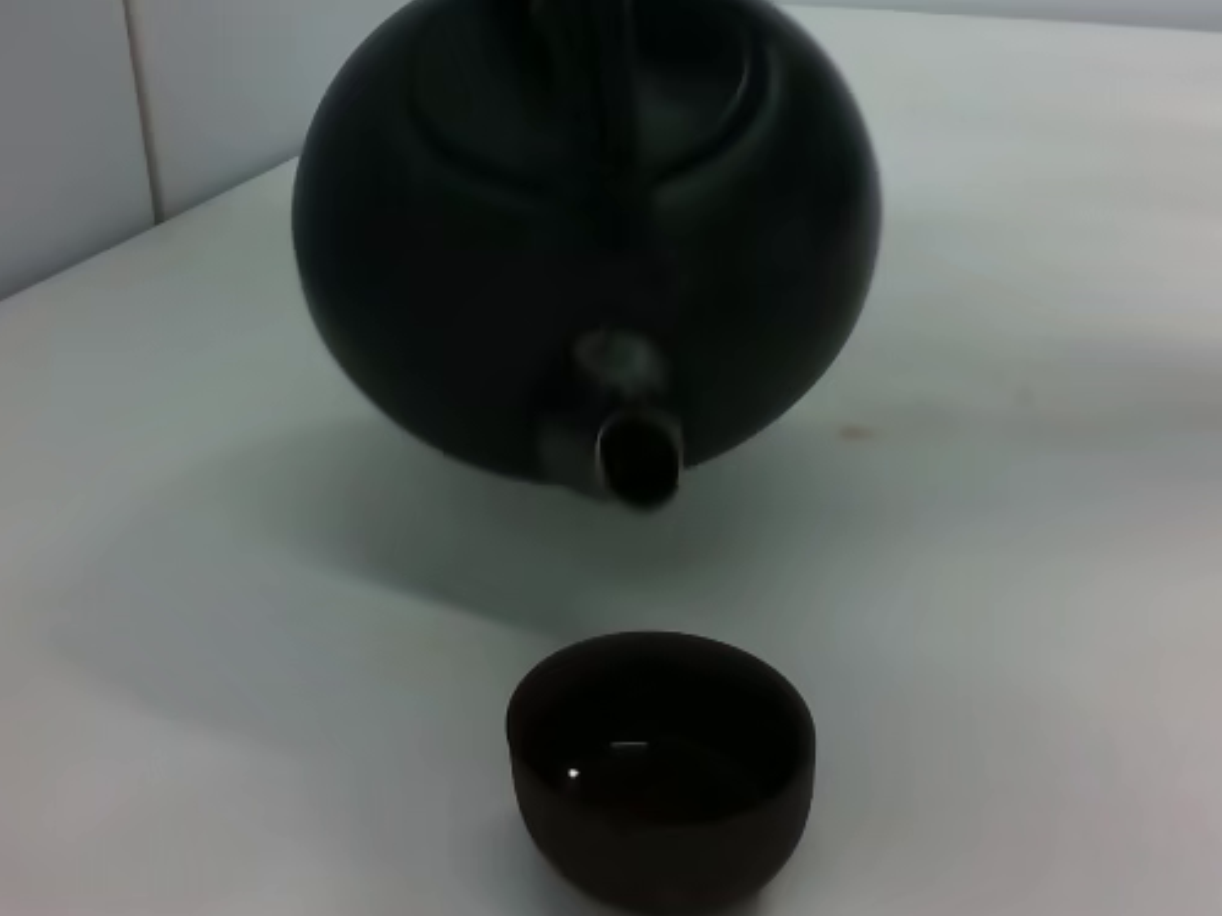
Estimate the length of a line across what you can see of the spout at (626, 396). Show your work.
True span: about 3.1 cm
Opposite edges: (598, 496), (644, 338)
Apparent span = sqrt((644 - 598)^2 + (496 - 338)^2) = 165 px
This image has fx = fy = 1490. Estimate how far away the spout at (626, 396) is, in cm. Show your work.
Distance from the camera = focal length * true span / apparent span = 1490 * 3.1 / 165 = 28.0 cm
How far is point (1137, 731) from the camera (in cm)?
28.3
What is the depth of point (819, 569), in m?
0.336
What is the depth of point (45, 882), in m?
0.266
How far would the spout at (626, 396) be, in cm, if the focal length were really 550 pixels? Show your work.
Distance from the camera = focal length * true span / apparent span = 550 * 3.1 / 165 = 10.3 cm
